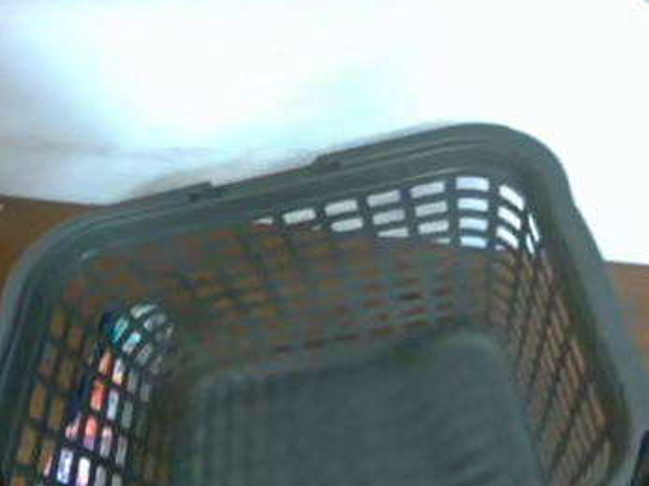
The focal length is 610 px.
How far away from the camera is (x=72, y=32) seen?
669 mm

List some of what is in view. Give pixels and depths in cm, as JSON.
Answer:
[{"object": "white wall", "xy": [348, 36], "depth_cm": 55.6}]

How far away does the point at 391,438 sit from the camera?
592 millimetres

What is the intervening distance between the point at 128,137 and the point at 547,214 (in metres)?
0.574

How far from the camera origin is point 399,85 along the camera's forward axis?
0.584 meters

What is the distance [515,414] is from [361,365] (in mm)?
161

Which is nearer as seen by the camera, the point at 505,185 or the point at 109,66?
the point at 505,185

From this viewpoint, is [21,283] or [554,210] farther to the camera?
[21,283]

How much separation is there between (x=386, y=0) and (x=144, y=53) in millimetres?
287

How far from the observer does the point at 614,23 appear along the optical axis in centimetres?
46.5

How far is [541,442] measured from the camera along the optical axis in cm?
54.0

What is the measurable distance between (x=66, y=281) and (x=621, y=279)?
57.1 centimetres

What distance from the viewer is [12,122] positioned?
2.793 feet

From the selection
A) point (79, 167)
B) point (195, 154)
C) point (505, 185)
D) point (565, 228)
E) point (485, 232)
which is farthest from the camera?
point (79, 167)

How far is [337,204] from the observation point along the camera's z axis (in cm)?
52.8

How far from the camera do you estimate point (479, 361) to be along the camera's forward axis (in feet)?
2.026

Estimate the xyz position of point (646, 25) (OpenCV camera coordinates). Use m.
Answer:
(0.245, -0.166, 0.458)

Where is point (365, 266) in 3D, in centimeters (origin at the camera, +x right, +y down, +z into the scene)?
(3.9, 2.2, 57.3)
